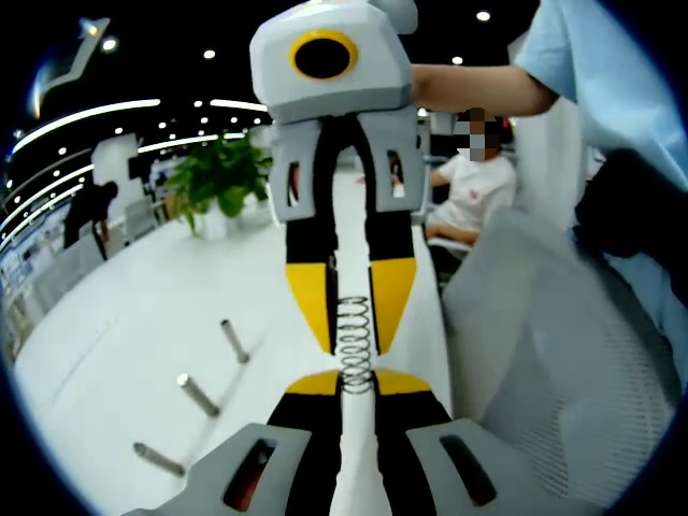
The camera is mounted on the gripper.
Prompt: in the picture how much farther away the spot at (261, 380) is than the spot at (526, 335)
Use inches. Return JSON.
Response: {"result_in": 1.9}

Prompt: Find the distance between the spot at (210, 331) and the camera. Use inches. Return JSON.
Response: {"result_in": 10.3}

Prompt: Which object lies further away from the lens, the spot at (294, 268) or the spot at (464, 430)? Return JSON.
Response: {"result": "spot at (294, 268)"}

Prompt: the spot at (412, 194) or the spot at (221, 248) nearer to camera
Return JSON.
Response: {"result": "spot at (412, 194)"}

